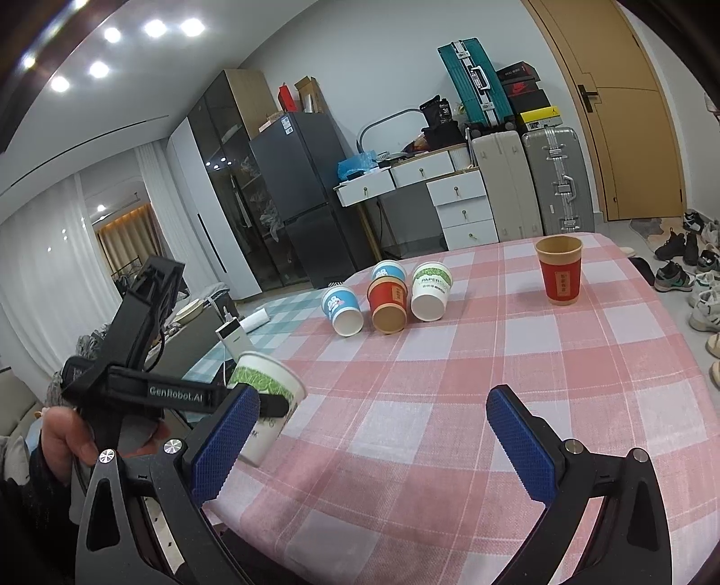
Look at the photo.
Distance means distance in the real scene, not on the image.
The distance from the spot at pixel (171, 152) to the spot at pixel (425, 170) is 312 cm.
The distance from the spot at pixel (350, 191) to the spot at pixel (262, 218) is 109 cm.
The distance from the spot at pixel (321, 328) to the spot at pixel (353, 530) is 43 cm.
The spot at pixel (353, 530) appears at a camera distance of 18 cm.
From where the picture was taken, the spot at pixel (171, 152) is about 232 cm away.
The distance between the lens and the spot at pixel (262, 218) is 241 cm.
